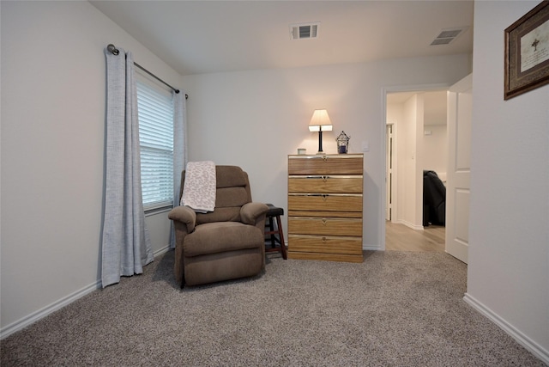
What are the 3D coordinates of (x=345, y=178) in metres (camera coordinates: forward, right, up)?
(2.37, 0.74, 0.05)

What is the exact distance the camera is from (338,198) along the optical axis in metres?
2.38

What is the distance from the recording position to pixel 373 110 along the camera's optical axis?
2758 mm

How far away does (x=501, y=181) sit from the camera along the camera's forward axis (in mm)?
1351

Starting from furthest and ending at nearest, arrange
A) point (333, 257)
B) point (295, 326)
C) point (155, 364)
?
point (333, 257)
point (295, 326)
point (155, 364)

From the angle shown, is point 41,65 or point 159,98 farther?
point 159,98

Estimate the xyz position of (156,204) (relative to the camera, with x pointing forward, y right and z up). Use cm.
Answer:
(262, -137, -25)

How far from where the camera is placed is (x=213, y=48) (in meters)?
2.46

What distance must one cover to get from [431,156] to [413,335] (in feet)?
19.6

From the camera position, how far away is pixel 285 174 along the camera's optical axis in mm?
2975

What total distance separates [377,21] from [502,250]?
78.7 inches

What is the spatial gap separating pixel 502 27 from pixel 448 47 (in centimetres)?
135

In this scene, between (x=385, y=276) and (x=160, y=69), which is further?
(x=160, y=69)

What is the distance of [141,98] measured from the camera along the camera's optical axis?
2393 mm

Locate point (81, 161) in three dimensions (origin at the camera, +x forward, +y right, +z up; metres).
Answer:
(1.74, -1.48, 0.17)

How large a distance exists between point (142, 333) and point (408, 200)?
4.28 meters

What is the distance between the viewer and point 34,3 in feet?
4.66

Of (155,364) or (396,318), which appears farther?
(396,318)

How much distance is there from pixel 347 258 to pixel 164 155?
2.46m

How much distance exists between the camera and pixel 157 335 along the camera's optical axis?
1.28m

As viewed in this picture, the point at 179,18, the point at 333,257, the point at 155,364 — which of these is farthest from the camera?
the point at 333,257

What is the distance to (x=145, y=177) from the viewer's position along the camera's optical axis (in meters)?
2.47

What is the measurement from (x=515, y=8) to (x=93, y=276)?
3.34 meters
